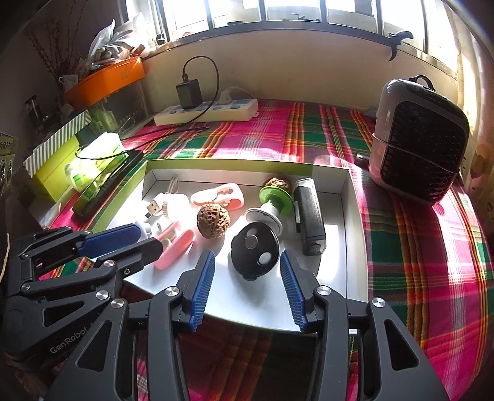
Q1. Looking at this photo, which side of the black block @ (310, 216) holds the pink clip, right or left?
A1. left

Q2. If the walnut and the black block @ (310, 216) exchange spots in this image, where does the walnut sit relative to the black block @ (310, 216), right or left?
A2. right

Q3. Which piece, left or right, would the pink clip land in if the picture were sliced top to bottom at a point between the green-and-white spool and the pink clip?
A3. left

